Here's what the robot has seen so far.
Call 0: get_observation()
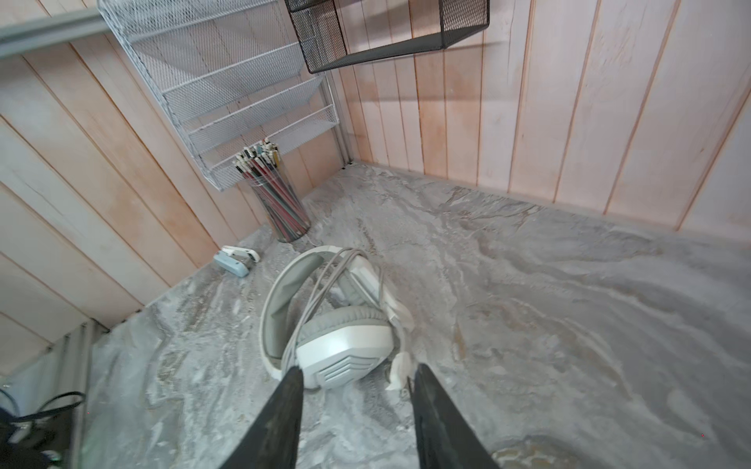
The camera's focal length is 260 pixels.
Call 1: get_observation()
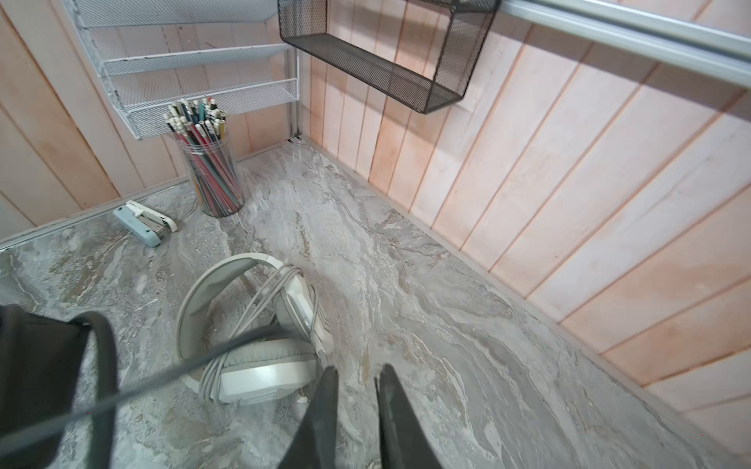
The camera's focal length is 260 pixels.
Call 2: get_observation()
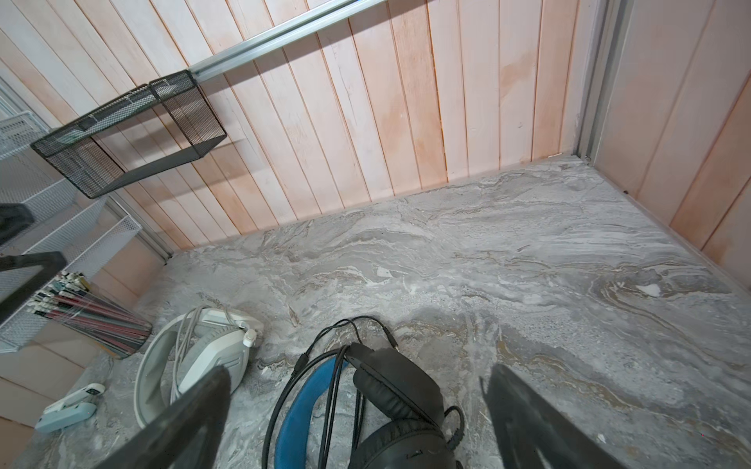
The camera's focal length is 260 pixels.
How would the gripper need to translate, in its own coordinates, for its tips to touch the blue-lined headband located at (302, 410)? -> You'd move 2.7 in left, 10.2 in down and 5.7 in forward.
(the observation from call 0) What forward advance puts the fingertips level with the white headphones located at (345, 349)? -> 4.2 in from the fingertips.
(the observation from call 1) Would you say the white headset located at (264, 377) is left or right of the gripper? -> For the white headset located at (264, 377), it's left.
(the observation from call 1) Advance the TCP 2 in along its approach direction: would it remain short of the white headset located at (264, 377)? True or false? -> true
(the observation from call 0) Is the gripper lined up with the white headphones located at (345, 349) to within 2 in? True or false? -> false
